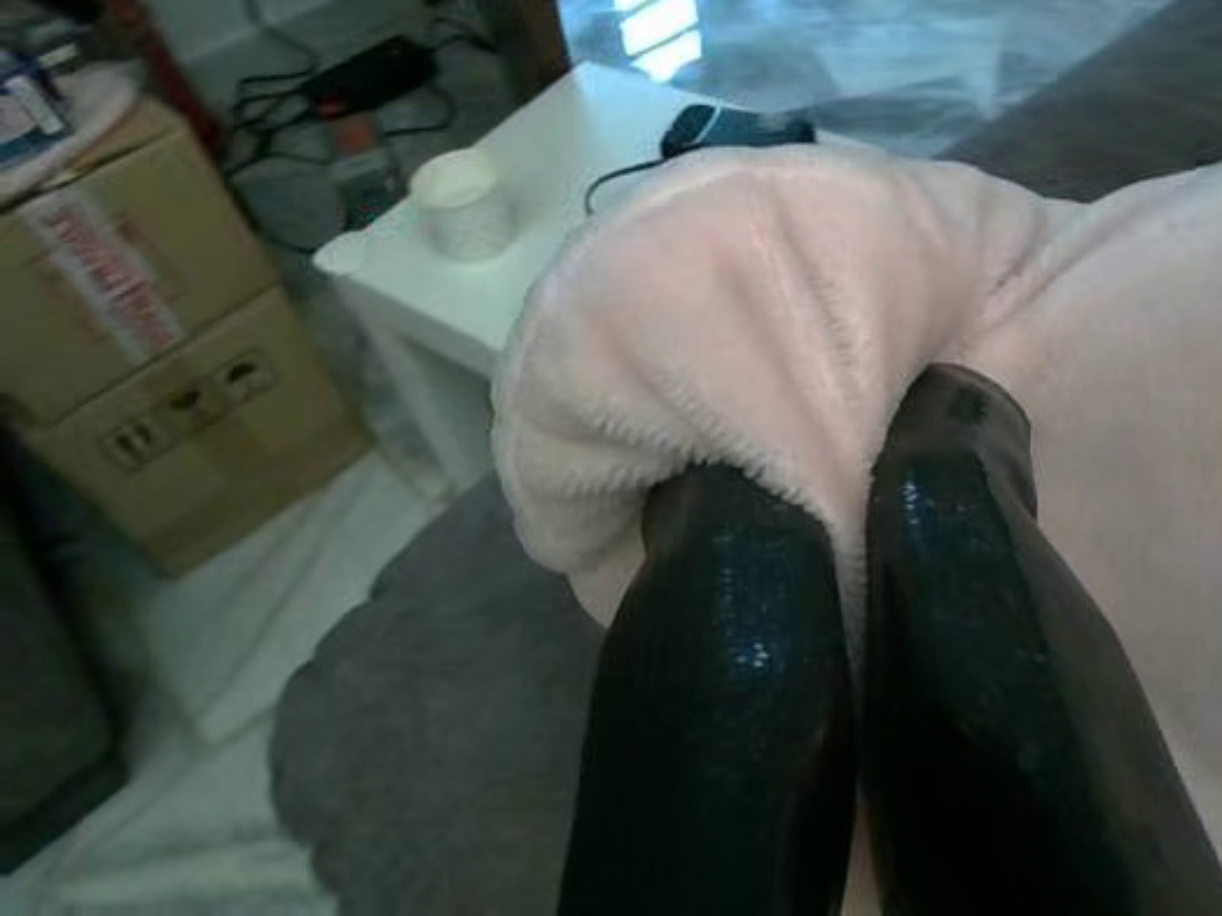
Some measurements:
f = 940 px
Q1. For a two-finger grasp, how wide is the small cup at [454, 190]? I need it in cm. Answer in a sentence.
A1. A grasp on the small cup at [454, 190] requires a jaw opening of about 6.3 centimetres.

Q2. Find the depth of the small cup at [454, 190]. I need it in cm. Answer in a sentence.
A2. Seen from the camera, the small cup at [454, 190] lies at a depth of 70.3 centimetres.

